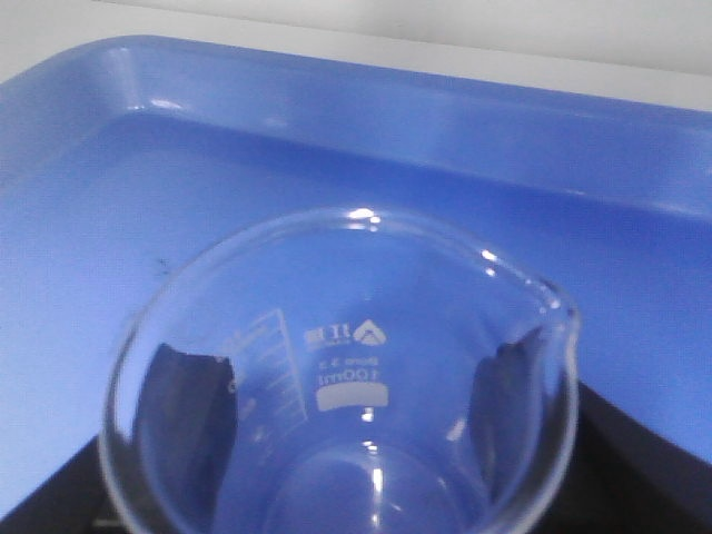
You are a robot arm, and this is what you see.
**distance from camera to the surface at [640, 517] in inches? Just the number.**
2.7

**Distance of the surface at [502, 280] from the lens in inches? Just the number.**
7.6

**What's the distance to the surface at [170, 285] from the camera position in inches? Just the number.**
7.6

**Determine whether the surface at [223, 266] is positioned farther from the camera than the surface at [134, 435]. (yes/no)**
yes

**Which of these two is further from the camera: the surface at [451, 268], the surface at [444, 73]?**
surface at [444, 73]

**need distance the surface at [640, 517] to the surface at [134, 435]
In inches, please. Just the number.**
2.7

